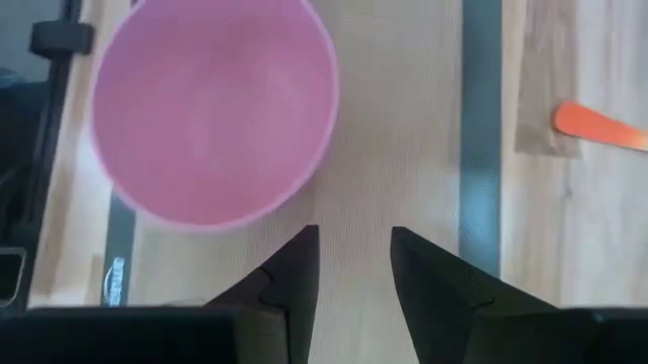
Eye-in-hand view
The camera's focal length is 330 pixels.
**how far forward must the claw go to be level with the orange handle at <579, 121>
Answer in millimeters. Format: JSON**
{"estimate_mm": 114}

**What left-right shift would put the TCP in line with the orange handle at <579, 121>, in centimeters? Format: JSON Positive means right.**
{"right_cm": 15.3}

